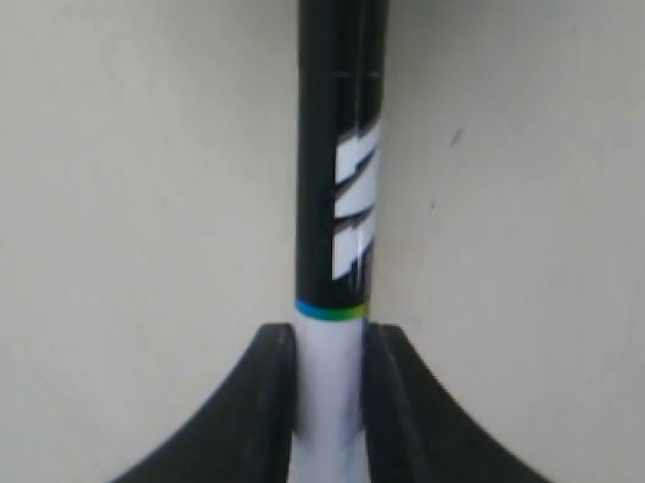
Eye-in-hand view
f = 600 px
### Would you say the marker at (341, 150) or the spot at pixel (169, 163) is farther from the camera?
the spot at pixel (169, 163)

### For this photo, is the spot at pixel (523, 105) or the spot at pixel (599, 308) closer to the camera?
the spot at pixel (523, 105)

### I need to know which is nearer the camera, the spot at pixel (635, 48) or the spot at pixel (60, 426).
the spot at pixel (635, 48)

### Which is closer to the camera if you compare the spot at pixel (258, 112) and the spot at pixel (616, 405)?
the spot at pixel (258, 112)

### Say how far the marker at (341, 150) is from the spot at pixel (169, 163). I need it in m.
about 0.058 metres

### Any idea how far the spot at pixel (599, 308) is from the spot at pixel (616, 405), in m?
about 0.031 metres

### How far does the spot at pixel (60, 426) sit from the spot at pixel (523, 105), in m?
about 0.165 metres

